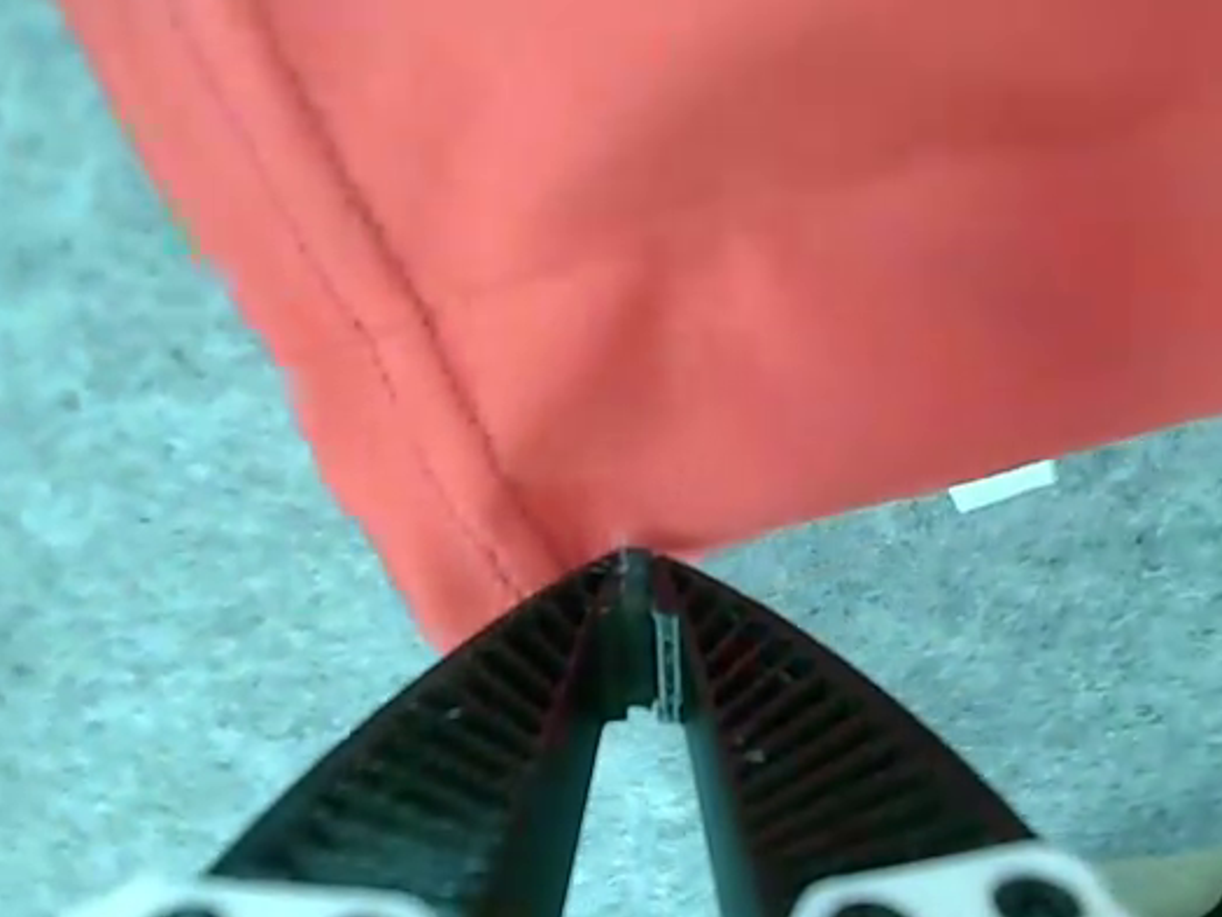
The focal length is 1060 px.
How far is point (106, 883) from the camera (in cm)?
17.7
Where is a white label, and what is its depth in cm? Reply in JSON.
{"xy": [1003, 486], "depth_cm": 15.2}
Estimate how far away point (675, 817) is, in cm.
18.0
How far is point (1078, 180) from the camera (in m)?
0.127
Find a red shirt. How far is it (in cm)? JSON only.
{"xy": [864, 171], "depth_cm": 12.4}
